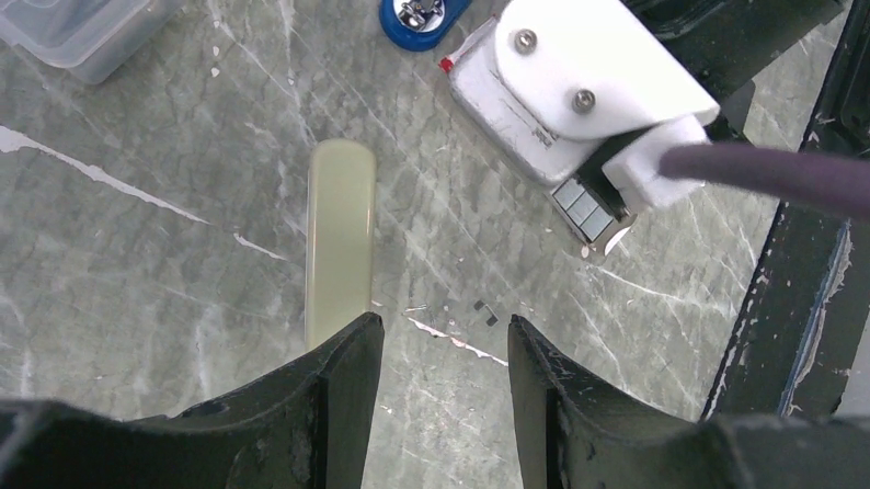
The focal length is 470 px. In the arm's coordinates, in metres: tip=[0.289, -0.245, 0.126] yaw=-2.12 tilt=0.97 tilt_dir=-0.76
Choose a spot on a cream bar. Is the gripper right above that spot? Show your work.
Cream bar: pixel (341, 230)
Going straight down, the gripper lands at: (390, 308)
Error right in the picture ~ -0.029 m
Error up in the picture ~ 0.035 m
Picture right, in the arm's axes = (cos(yaw), sin(yaw)) = (cos(-2.12), sin(-2.12)) = (-0.522, -0.853)
Picture up, in the arm's axes = (-sin(yaw), cos(yaw)) = (0.853, -0.522)
Move = error right * picture right + error up * picture up = -0.029 * (-0.522, -0.853) + 0.035 * (0.853, -0.522) = (0.045, 0.006) m
Target = tip + move = (0.289, -0.245) + (0.045, 0.006) = (0.334, -0.239) m
Distance to move = sqrt(0.045**2 + 0.006**2) = 0.045 m
Lined up (within 0.02 m)? 0.045 >= 0.02, so no
